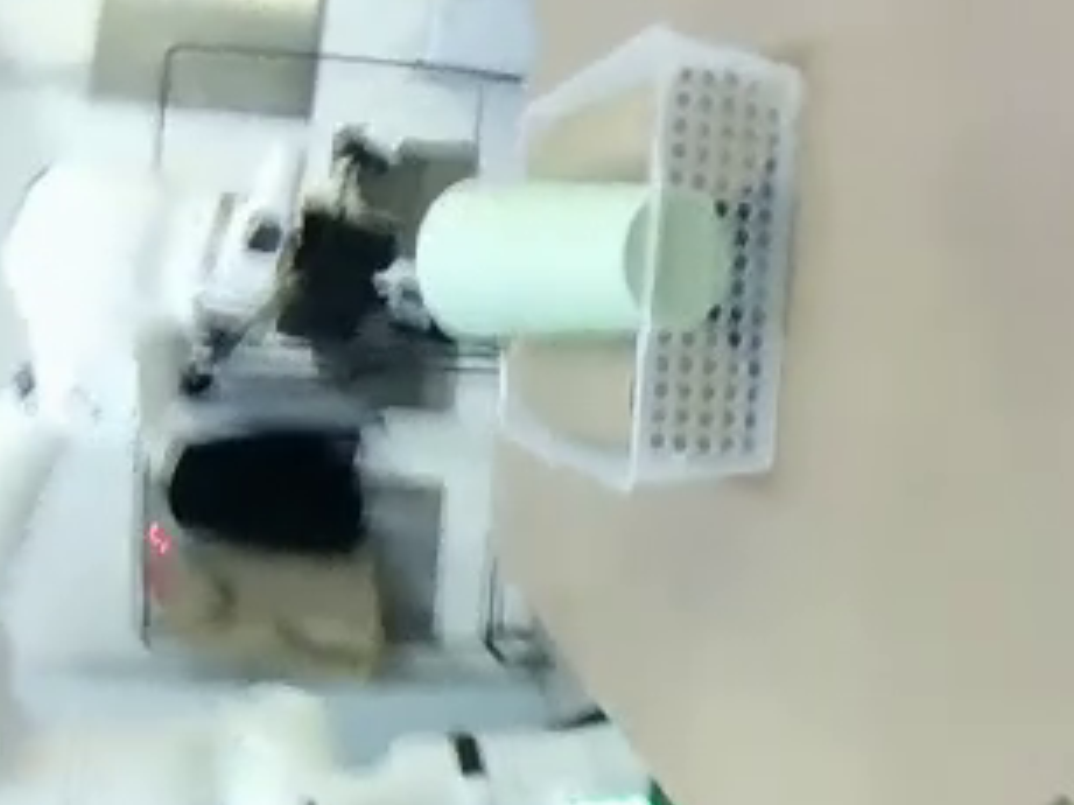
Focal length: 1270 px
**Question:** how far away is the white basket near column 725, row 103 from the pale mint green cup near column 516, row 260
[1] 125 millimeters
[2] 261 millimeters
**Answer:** [1] 125 millimeters

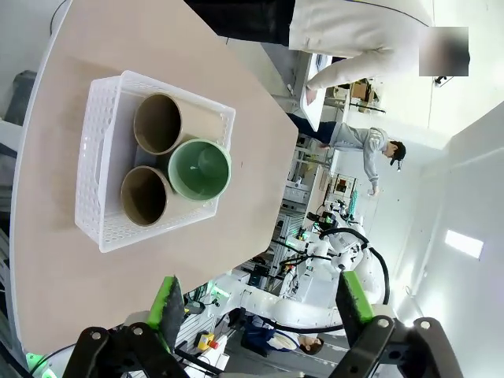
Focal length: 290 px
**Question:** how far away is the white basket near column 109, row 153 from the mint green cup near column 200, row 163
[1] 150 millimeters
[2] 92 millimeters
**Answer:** [1] 150 millimeters

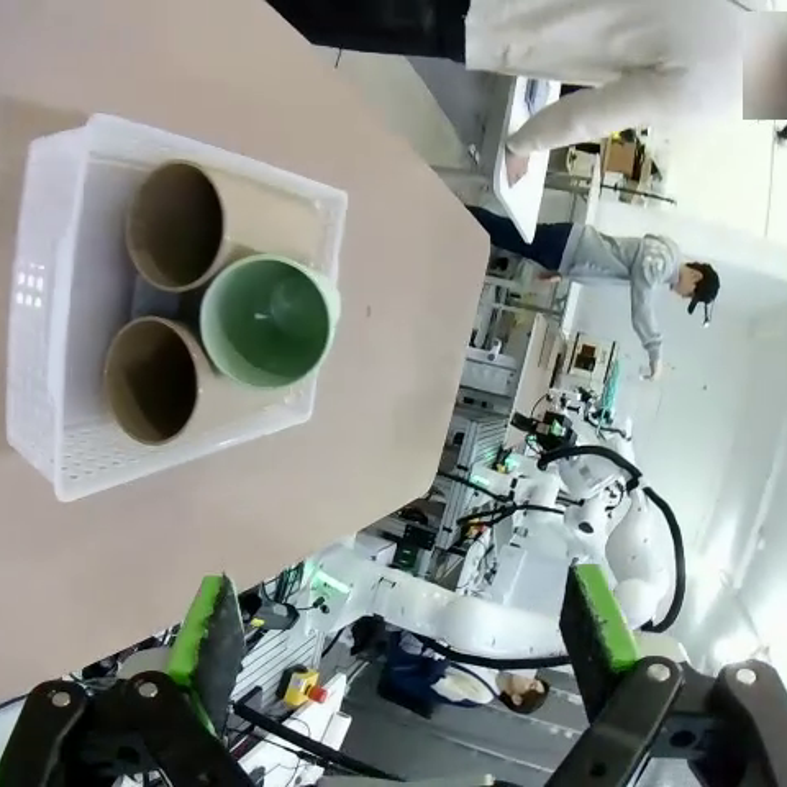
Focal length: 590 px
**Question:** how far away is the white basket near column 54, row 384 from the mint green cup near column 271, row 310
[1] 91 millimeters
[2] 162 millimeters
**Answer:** [2] 162 millimeters

